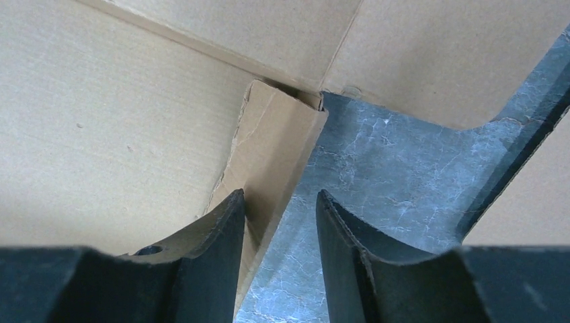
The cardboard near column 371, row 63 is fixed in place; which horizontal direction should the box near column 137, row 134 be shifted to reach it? right
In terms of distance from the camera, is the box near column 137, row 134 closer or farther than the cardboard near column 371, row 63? farther
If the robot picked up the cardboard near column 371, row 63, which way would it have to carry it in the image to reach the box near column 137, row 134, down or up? down
